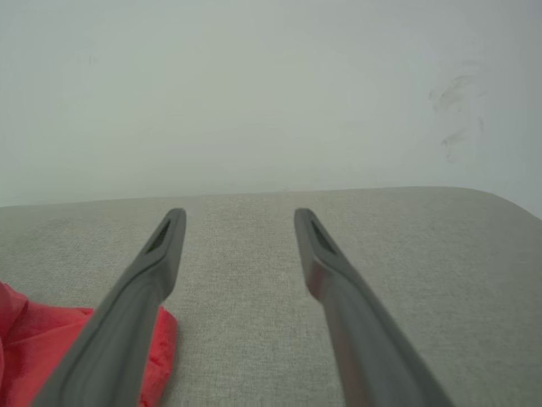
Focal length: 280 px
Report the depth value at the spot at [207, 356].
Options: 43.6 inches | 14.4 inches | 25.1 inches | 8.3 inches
8.3 inches
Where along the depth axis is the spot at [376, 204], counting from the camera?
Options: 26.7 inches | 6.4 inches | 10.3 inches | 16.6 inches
16.6 inches
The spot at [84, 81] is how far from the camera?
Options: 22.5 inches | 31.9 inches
22.5 inches
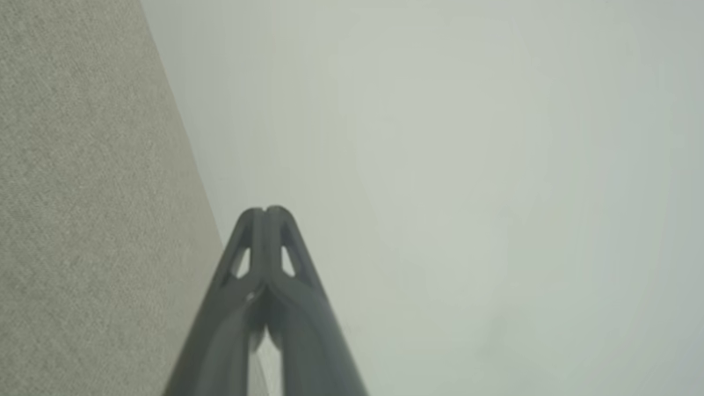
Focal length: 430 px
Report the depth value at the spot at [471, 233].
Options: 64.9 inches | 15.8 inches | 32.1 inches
32.1 inches
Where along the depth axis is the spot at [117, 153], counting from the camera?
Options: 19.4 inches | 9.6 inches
9.6 inches
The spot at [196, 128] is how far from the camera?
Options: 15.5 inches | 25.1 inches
25.1 inches
